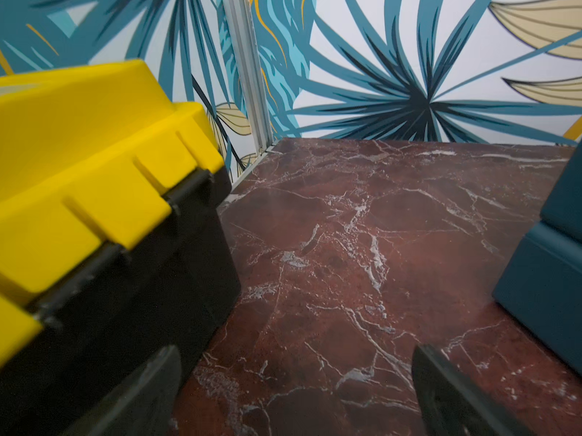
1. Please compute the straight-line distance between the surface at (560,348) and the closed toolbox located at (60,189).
27.2 cm.
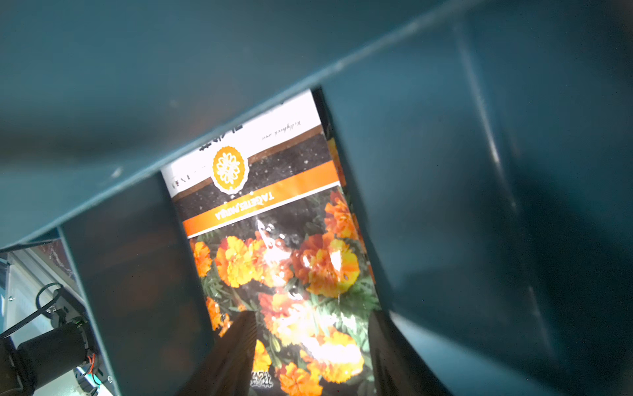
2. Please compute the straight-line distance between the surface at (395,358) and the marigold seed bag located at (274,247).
7.3 cm.
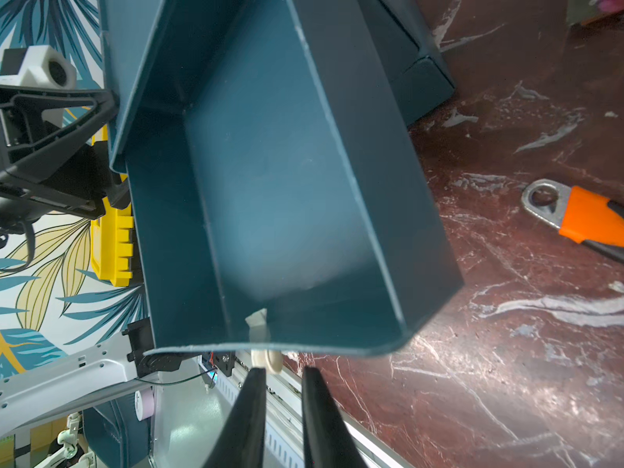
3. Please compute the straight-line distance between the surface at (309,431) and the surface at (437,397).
23.7 cm.
